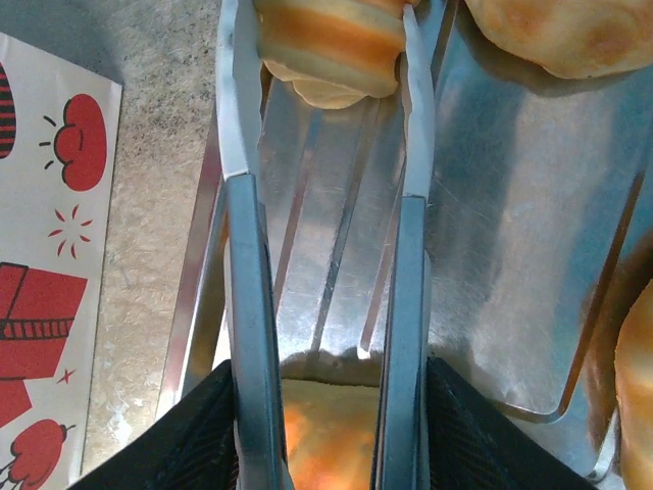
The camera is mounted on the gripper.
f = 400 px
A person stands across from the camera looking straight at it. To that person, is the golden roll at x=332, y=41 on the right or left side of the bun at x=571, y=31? right
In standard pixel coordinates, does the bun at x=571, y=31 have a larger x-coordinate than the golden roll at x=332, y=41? yes
